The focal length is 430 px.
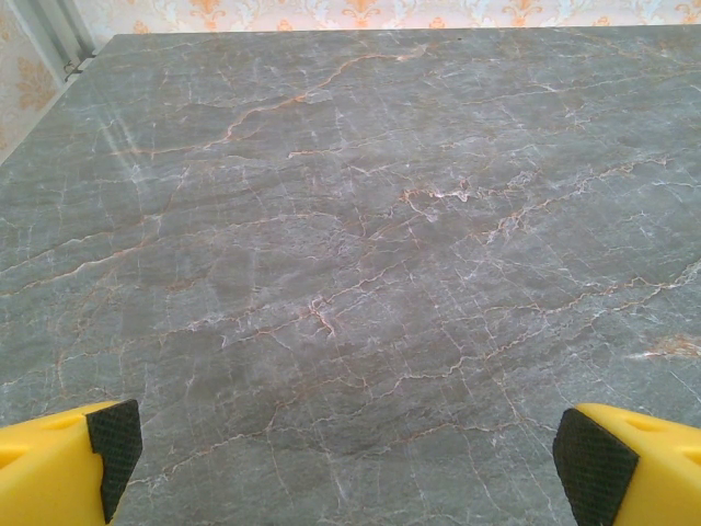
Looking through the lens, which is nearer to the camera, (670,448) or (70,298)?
(670,448)

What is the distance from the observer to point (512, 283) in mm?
207

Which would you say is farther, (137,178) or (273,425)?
(137,178)

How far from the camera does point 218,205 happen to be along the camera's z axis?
250 mm

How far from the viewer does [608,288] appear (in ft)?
0.67

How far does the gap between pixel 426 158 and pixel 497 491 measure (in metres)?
0.19

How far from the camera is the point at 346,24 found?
39.4 centimetres

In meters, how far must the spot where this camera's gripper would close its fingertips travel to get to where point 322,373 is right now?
0.09

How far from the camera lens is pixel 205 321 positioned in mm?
201

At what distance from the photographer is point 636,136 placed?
0.27 metres

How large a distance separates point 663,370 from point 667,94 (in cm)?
22.7

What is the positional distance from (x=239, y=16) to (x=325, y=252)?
0.30 metres

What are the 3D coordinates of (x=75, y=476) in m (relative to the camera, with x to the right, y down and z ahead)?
(-0.046, 0.036, 0.073)

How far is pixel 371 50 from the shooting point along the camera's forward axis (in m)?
0.36

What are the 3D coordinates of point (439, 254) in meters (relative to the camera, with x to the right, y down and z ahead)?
(0.048, -0.005, 0.220)

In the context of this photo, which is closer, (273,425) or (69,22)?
(273,425)

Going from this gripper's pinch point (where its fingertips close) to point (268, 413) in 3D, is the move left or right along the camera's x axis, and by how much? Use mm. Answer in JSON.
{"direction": "left", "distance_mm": 32}

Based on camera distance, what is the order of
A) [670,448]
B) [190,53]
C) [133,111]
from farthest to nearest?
1. [190,53]
2. [133,111]
3. [670,448]

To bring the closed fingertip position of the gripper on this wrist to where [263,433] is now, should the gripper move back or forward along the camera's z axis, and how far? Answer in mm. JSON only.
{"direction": "forward", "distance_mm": 75}

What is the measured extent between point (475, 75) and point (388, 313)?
226mm

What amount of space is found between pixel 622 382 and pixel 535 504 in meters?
0.06

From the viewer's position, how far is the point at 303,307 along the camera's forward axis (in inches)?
8.04

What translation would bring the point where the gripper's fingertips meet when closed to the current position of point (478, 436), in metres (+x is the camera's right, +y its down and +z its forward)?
(0.050, 0.031, 0.070)

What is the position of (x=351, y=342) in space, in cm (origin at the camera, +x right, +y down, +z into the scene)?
(0.3, 3.5, 19.1)

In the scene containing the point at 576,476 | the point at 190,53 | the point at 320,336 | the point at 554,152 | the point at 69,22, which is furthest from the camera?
the point at 69,22

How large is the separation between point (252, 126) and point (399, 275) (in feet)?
0.53

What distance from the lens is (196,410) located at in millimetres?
175
